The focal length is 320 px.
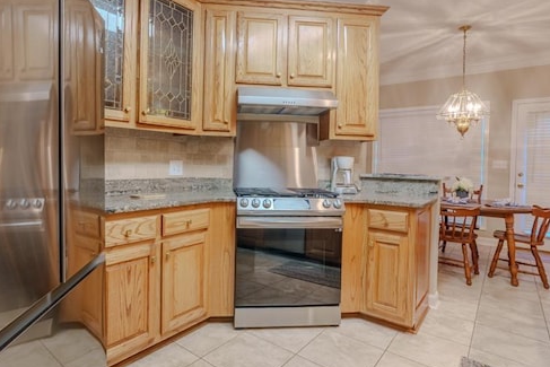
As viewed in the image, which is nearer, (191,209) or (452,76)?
(191,209)

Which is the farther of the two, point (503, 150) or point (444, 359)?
point (503, 150)

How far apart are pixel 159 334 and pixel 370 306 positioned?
4.63 ft

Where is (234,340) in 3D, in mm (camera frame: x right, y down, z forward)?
(-267, 978, 2048)

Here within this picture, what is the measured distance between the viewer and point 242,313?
2.16 m

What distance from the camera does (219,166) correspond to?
2.64m

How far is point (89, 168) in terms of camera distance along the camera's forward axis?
38.9 inches

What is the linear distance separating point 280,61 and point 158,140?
1.12m

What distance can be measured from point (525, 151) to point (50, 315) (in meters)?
5.36

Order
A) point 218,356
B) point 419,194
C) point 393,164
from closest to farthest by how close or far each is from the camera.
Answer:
1. point 218,356
2. point 419,194
3. point 393,164

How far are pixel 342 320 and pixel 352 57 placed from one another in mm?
1971

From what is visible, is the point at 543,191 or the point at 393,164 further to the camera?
the point at 393,164

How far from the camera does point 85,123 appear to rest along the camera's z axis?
0.94 metres

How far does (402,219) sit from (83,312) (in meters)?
1.87

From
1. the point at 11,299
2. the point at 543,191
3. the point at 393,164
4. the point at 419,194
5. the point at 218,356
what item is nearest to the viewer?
the point at 11,299

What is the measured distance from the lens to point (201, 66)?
7.46 feet

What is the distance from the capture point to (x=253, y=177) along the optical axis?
8.67 ft

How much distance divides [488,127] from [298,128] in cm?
338

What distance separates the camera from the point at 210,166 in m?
2.63

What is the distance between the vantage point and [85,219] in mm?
962

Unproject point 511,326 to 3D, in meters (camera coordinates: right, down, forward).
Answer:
(1.62, 0.98, 2.44)

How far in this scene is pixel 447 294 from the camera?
2985mm

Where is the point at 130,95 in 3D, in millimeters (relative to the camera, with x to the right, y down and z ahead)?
(-908, -551, 1874)
